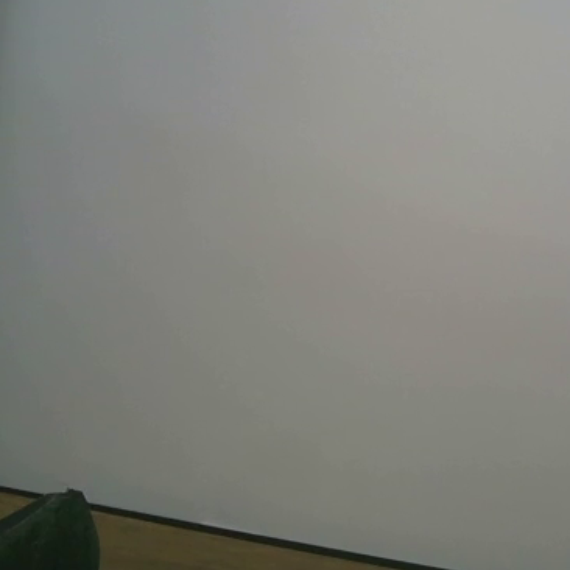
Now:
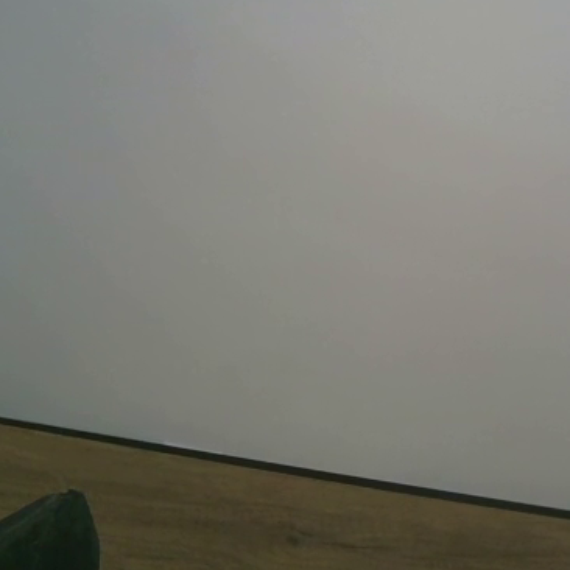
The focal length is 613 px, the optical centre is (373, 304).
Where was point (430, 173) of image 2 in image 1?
[452, 267]
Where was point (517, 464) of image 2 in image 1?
[547, 548]
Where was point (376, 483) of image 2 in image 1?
[405, 565]
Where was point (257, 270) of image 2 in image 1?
[293, 357]
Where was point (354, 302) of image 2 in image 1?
[383, 387]
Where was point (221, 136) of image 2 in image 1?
[263, 237]
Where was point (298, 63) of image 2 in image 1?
[331, 173]
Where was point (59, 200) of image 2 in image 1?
[118, 295]
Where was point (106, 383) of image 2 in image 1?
[151, 464]
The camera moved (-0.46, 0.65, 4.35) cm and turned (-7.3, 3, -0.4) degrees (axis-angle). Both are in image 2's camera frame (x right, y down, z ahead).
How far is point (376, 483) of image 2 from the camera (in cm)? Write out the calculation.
In image 1: (405, 565)
Lens distortion: small
With the camera's turn undone = (405, 565) rotated by (7.3, -3, 0.4) degrees = (371, 477)
Disparity in y = 477 - 483 = -6 px, too small to triangulate
Depth by eye ≈ 71.4 cm
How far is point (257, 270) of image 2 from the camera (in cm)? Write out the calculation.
In image 1: (293, 357)
Lens distortion: small
With the camera's turn undone = (293, 357) rotated by (7.3, -3, 0.4) degrees = (260, 278)
Disparity in y = 278 - 270 = 8 px, too small to triangulate
Depth by eye ≈ 59.1 cm
